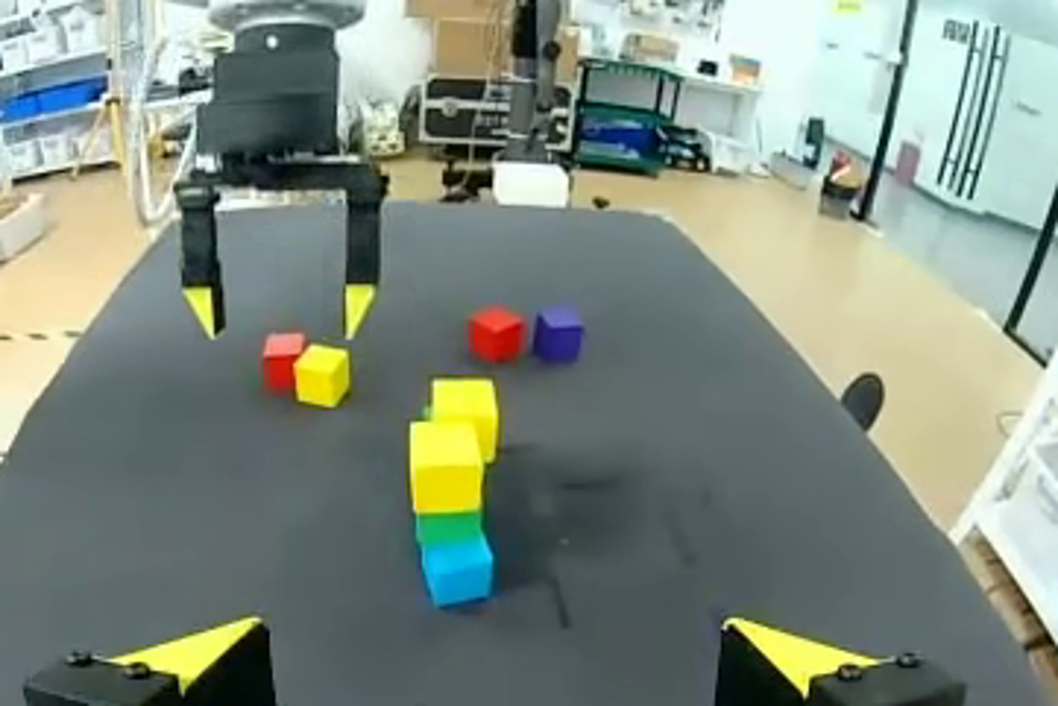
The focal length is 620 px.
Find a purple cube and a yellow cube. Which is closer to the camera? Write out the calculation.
Purple cube: at (561, 329), depth ≈ 49.4 cm
Yellow cube: at (444, 449), depth ≈ 27.0 cm
Comparison: 27.0 < 49.4
Closer to the camera: yellow cube
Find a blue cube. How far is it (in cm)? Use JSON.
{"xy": [455, 566], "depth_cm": 29.3}
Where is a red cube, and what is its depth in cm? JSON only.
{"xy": [493, 329], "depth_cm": 48.0}
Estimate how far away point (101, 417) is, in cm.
38.8
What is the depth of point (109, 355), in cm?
45.1
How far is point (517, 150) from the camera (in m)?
2.666
